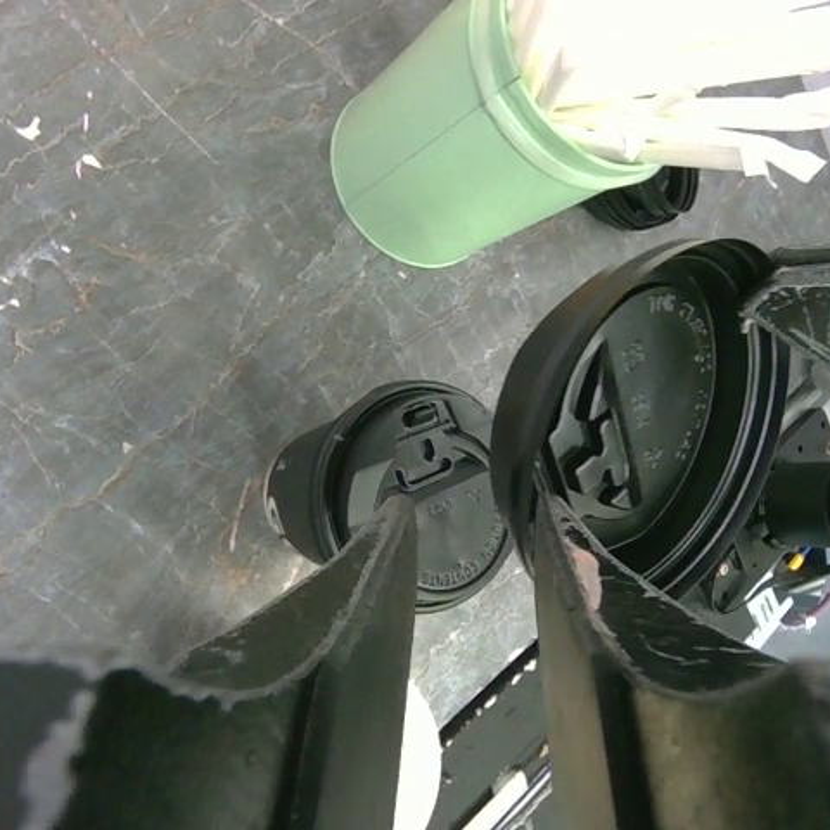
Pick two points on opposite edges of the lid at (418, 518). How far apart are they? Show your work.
True size ≈ 8.5 cm
Opposite edges: (398, 384), (432, 609)
Size in pixels = √((432 − 398)² + (609 − 384)²) = 228 px
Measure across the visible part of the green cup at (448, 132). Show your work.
True size ≈ 9.7 cm
Opposite edges: (388, 67), (532, 224)
Size in pixels = √((532 − 388)² + (224 − 67)²) = 213 px
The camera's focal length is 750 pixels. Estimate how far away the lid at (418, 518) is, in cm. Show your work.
Depth = focal length × true size ÷ size in pixels = 750 × 8.5 ÷ 228 = 28.0 cm
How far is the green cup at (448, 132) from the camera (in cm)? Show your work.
Depth = focal length × true size ÷ size in pixels = 750 × 9.7 ÷ 213 = 34.2 cm
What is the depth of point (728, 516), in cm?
19.1
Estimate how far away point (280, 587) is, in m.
0.364
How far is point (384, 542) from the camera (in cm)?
11.2
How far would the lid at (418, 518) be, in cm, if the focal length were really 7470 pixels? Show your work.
Depth = focal length × true size ÷ size in pixels = 7470 × 8.5 ÷ 228 = 278.5 cm
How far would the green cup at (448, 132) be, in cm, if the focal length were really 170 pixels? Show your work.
Depth = focal length × true size ÷ size in pixels = 170 × 9.7 ÷ 213 = 7.7 cm
